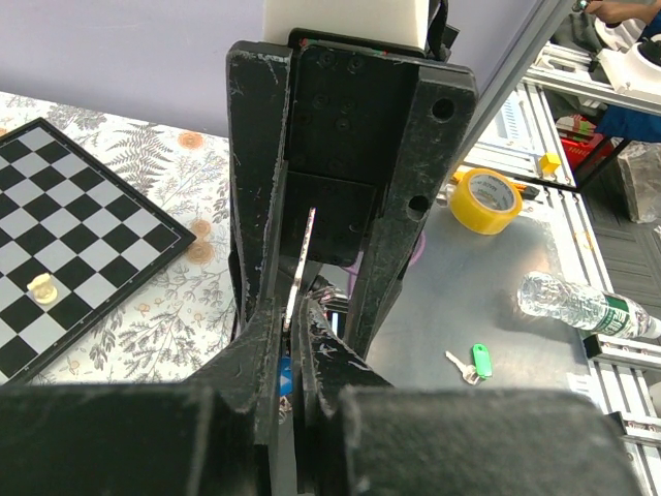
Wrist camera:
The camera sees the spot at pixel 222,234 at a depth of 62.5 cm.
Between the spot at pixel 36,27 and the spot at pixel 400,262, the greater distance from the camera belongs to the spot at pixel 36,27.
The spot at pixel 457,458 lies at roughly 3.1 cm from the camera.
The photo places the spot at pixel 503,65 at a depth of 61.6 cm.
From the lens, the spot at pixel 643,116 is about 117.2 cm away.
